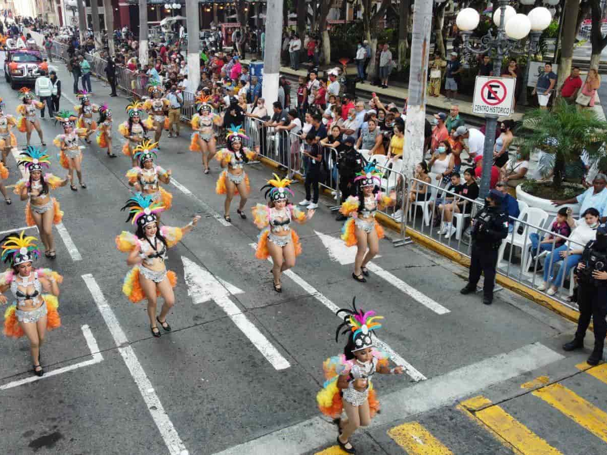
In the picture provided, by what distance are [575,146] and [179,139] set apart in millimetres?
12652

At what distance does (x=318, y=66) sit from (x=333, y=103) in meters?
18.8

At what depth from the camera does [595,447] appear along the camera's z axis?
20.5 ft

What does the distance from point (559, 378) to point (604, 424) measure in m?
0.87

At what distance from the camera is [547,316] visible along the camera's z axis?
8871 millimetres

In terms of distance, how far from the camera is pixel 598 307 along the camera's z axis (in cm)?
744

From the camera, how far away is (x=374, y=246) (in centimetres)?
964

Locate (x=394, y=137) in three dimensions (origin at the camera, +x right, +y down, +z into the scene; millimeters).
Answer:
(1966, -1940, 13368)

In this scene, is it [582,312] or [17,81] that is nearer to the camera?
[582,312]

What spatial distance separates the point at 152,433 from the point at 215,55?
26974 millimetres

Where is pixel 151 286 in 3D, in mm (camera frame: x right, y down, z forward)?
(-1964, 761, 7844)

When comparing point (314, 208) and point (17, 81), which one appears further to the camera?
point (17, 81)

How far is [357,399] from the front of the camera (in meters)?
5.82

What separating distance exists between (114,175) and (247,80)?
329 inches

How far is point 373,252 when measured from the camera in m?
9.70

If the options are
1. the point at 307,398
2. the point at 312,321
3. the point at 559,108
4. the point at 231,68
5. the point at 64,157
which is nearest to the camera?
the point at 307,398

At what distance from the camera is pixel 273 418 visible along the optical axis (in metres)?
6.59

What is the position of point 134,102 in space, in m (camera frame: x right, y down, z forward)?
(-4.53, -3.35, 16.27)

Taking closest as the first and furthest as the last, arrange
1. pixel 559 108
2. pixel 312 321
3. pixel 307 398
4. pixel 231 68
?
pixel 307 398 → pixel 312 321 → pixel 559 108 → pixel 231 68

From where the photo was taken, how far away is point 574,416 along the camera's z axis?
6.68 m

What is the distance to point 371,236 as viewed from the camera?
959 cm

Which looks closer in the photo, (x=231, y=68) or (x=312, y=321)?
(x=312, y=321)

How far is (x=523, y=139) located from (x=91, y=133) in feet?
39.9
